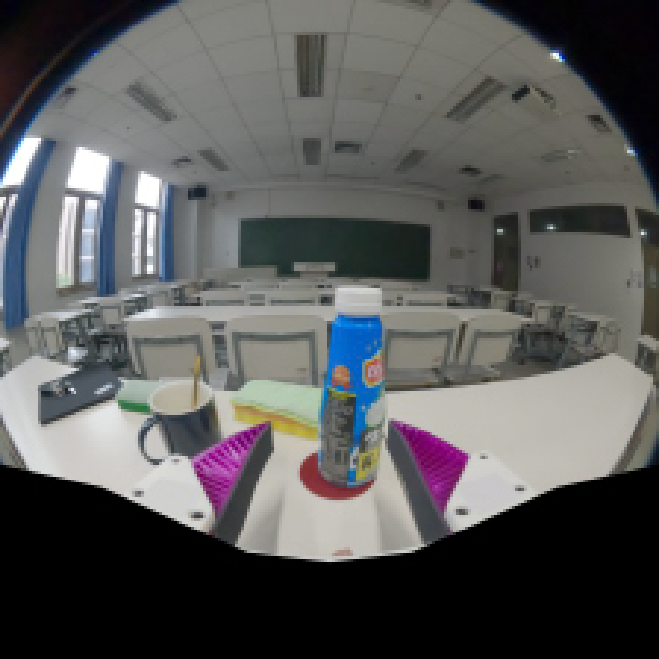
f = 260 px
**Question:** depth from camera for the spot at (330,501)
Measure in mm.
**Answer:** 268 mm

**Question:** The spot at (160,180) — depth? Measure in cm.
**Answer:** 386.4 cm

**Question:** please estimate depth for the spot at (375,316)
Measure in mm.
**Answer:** 222 mm

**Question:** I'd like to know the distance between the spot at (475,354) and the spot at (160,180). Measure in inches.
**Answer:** 240.6 in

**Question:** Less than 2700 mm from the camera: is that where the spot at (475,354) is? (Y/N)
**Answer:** Y

